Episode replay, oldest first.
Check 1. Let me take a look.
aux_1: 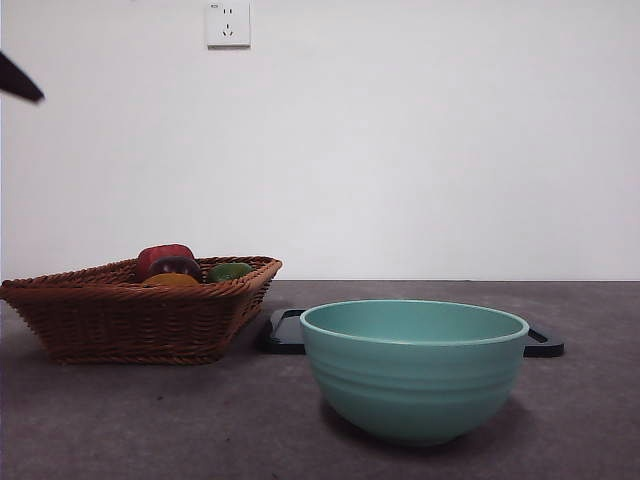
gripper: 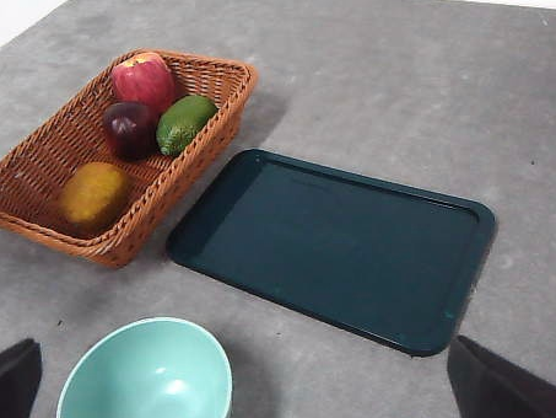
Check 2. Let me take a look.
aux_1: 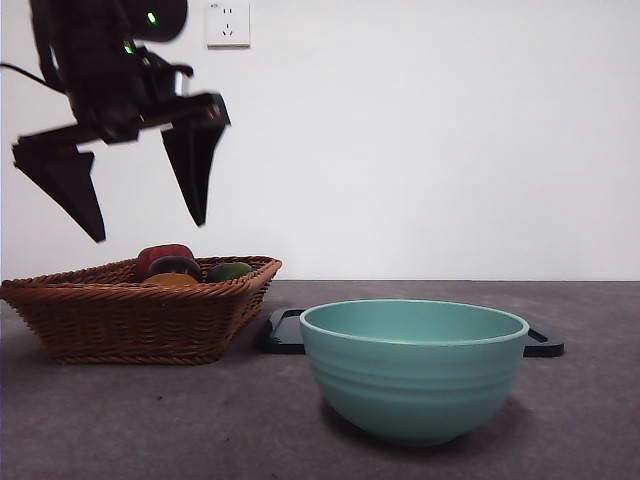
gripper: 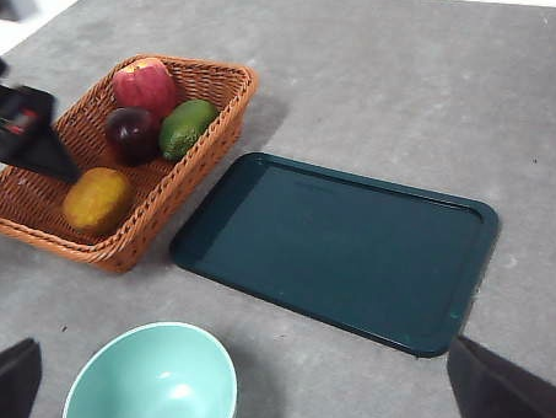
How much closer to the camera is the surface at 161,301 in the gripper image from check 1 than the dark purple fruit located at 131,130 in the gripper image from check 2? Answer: 8.9 centimetres.
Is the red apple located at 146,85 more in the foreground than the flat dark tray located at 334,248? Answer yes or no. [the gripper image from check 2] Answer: No.
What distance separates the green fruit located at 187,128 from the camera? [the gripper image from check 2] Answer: 56.5 centimetres.
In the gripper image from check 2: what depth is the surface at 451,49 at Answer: 68.2 centimetres.
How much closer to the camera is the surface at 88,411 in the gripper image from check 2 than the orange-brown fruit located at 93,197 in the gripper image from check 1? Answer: 13.2 centimetres.
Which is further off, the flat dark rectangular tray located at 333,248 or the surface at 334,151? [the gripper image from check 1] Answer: The surface at 334,151.
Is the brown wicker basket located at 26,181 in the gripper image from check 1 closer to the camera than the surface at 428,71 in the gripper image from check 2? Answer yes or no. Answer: Yes.
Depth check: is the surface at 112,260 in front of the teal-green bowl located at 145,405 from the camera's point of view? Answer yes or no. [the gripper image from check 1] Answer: No.
